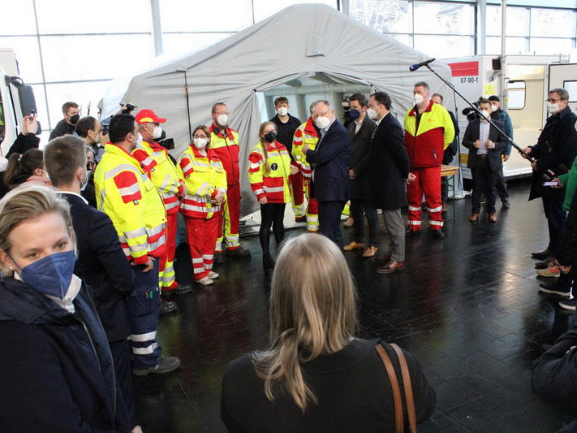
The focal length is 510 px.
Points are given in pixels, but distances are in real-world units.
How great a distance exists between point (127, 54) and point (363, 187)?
29.0 feet

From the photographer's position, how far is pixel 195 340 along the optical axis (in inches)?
168

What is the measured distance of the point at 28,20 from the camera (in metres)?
11.3

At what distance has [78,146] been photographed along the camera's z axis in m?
2.79

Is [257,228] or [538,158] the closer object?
[538,158]

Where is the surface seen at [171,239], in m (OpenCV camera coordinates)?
(-1.26, 0.24, 5.49)

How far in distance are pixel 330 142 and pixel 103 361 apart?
4146 millimetres

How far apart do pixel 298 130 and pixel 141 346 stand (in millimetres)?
3979

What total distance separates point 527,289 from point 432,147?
8.08 ft

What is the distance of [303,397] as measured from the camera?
1.33 meters

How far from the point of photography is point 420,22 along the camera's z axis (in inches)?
654

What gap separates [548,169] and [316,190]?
239 centimetres

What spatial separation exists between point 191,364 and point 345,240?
3657mm

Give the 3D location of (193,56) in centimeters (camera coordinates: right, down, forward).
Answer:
(-124, -209, 667)

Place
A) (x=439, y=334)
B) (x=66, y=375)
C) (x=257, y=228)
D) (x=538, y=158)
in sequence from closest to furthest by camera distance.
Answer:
(x=66, y=375) < (x=439, y=334) < (x=538, y=158) < (x=257, y=228)

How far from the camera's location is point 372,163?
5.78 metres

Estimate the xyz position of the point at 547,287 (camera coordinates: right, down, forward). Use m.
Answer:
(2.46, 0.68, 4.87)

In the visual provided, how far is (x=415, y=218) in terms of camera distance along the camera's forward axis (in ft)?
23.5

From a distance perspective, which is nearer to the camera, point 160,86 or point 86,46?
point 160,86

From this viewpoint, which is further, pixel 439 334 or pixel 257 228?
pixel 257 228

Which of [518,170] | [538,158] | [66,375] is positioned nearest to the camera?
[66,375]

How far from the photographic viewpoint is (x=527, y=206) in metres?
8.41

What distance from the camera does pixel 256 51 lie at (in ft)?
23.0
